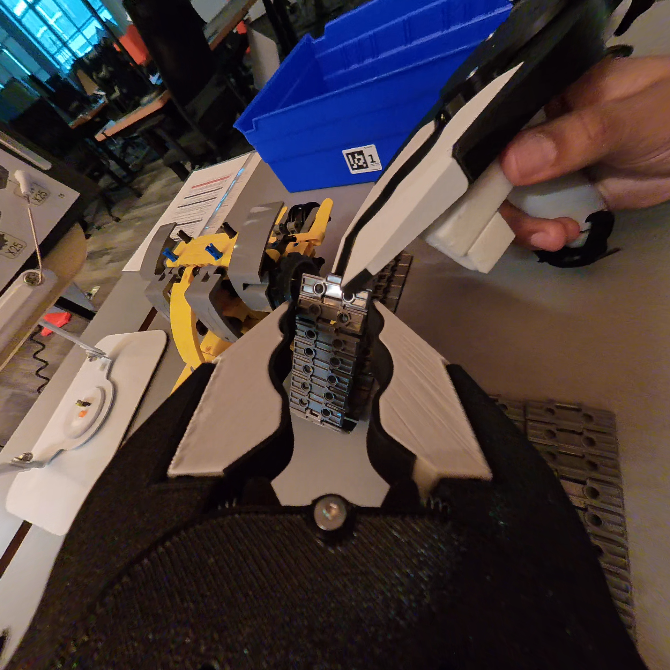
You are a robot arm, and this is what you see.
In this picture, how far from the camera is the point at column 422, row 655, in mm? Leave out the unit.
38
From the camera, how far is the point at column 329, row 143, in mm? Leave out the unit.
311
Would you say the point at column 519, row 178 lies more than 80mm from where the camera is? Yes or no?
Yes
Let me know the depth of the point at column 424, row 549. Give it in mm. Leave out the unit.
47
Please determine how far apart the point at column 519, row 178 and the point at column 546, row 14 are. Give it in mm. Leave out the unit.
51
So is the point at column 126, row 476 further from the camera than 100mm, would you say? Yes or no?
No
Estimate depth: the point at column 546, row 14. Give it in mm. Leave out the unit.
99
I want to know how far the point at column 11, row 527 is from the camera. Give it in mm. Leave out the unit.
307
